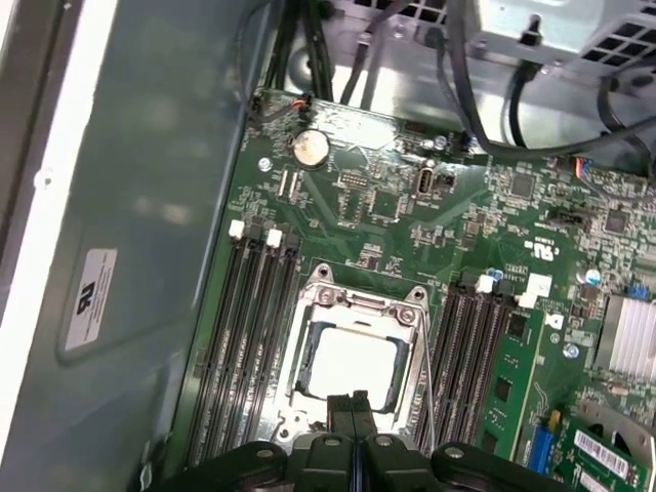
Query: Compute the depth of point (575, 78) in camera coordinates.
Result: Roughly 248 mm
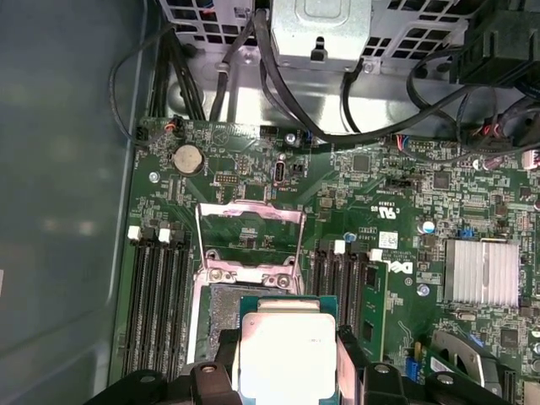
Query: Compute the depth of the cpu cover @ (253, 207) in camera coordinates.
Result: Roughly 235 mm
